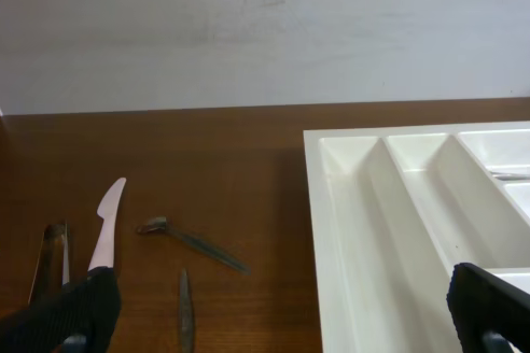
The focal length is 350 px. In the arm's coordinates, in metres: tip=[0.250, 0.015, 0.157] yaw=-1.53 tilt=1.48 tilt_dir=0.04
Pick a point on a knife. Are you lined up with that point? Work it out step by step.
Knife: at (102, 257)
Going straight down, the gripper lands: below the picture
Error right in the picture ≈ -0.180 m
Error up in the picture ≈ 0.167 m
Picture right, in the arm's axes = (cos(yaw), sin(yaw)) = (cos(-1.53), sin(-1.53)) = (0.041, -0.999)
Picture up, in the arm's axes = (-sin(yaw), cos(yaw)) = (0.999, 0.041)
Move = error right × picture right + error up × picture up = -0.180 × (0.041, -0.999) + 0.167 × (0.999, 0.041) = (0.159, 0.187) m
Goal = tip + move = (0.250, 0.015) + (0.159, 0.187) = (0.409, 0.202) m
Distance to move = √(0.159² + 0.187²) = 0.245 m
Lined up (within 0.02 m)? 0.245 ≥ 0.02, so no
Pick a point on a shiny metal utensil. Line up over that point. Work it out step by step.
Shiny metal utensil: at (157, 225)
Going straight down, the gripper lands: below the picture
Error right in the picture ≈ -0.141 m
Error up in the picture ≈ 0.210 m
Picture right, in the arm's axes = (cos(yaw), sin(yaw)) = (cos(-1.53), sin(-1.53)) = (0.041, -0.999)
Picture up, in the arm's axes = (-sin(yaw), cos(yaw)) = (0.999, 0.041)
Move = error right × picture right + error up × picture up = -0.141 × (0.041, -0.999) + 0.210 × (0.999, 0.041) = (0.204, 0.149) m
Goal = tip + move = (0.250, 0.015) + (0.204, 0.149) = (0.454, 0.164) m
Distance to move = √(0.204² + 0.149²) = 0.253 m
Lined up before the move (within 0.02 m)? 0.253 ≥ 0.02, so no
